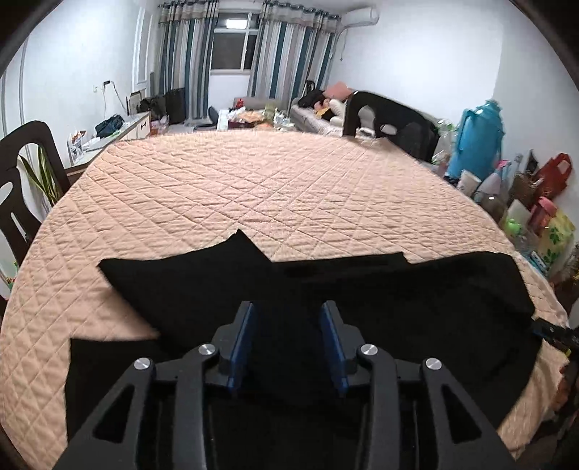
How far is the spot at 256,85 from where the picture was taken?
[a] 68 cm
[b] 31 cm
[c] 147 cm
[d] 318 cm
d
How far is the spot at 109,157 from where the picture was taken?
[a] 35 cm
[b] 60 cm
a
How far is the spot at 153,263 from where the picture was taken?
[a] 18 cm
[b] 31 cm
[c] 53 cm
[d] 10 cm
a
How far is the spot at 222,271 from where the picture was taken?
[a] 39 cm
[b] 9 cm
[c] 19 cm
c
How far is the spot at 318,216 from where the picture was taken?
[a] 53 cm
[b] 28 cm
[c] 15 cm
b
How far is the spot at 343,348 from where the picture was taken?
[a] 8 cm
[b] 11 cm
a
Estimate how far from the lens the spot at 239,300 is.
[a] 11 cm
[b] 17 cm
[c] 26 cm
b
